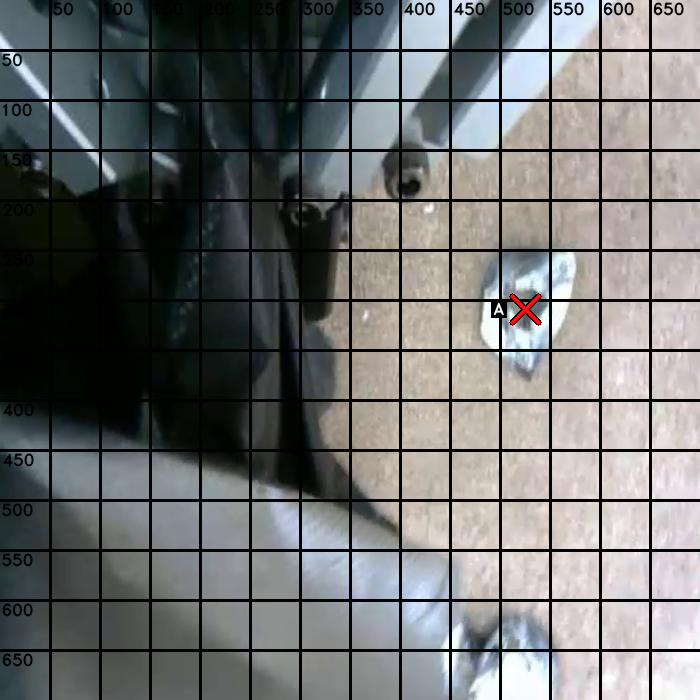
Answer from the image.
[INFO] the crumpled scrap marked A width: 0.05m
